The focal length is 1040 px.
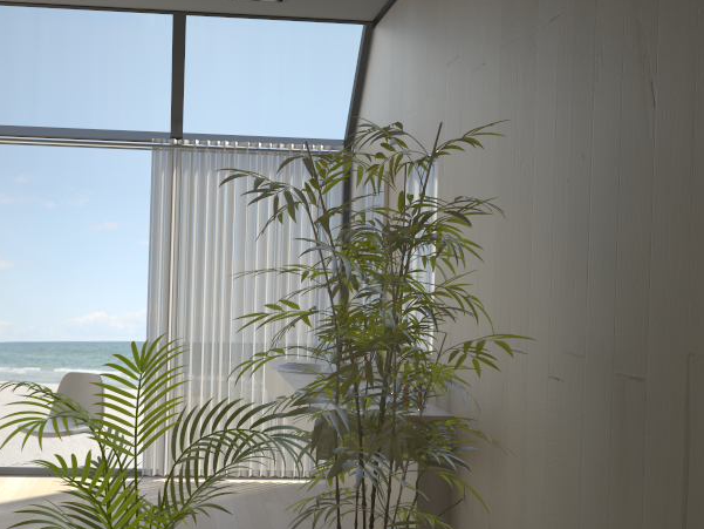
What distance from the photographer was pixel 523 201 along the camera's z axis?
3.32 meters

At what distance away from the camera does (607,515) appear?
8.58 ft

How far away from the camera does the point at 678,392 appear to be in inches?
89.6

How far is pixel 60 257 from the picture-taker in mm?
16224

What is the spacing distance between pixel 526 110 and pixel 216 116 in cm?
1369

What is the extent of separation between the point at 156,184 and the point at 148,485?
5.98 ft

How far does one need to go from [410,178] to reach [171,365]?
7.33 feet

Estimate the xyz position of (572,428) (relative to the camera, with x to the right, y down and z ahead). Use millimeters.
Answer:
(594, 445, 2858)

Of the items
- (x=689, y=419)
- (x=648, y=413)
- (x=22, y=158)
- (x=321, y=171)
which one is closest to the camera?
(x=689, y=419)

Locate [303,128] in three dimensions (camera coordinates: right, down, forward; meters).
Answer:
(-0.77, -2.18, 16.61)

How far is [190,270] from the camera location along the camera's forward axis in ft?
20.7

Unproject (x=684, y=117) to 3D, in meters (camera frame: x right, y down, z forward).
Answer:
(0.71, -0.31, 2.29)

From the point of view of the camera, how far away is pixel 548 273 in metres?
3.07

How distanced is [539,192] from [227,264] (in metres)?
3.50

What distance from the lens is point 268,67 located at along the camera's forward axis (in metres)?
16.6

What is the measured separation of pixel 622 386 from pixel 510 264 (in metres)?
0.93

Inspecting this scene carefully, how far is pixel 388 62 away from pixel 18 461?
41.2 feet

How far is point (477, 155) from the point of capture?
12.6ft

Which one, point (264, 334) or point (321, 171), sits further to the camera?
point (264, 334)

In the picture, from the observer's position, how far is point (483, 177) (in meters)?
3.76

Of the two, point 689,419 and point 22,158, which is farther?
point 22,158

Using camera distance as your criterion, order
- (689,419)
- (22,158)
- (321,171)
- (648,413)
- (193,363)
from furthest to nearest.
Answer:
(22,158), (193,363), (321,171), (648,413), (689,419)

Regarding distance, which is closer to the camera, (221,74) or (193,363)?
(193,363)
